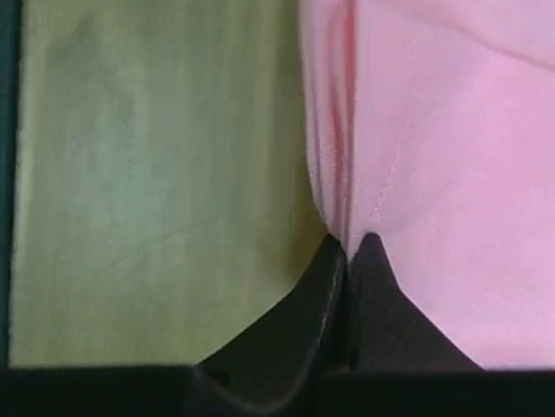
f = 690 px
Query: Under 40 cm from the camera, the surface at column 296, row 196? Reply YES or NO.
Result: YES
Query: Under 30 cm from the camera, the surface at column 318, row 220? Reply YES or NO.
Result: YES
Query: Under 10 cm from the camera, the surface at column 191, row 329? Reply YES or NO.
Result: NO
